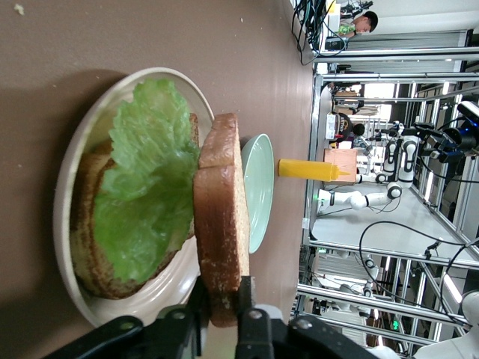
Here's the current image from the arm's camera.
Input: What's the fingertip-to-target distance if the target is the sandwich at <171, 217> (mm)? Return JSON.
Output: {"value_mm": 54}
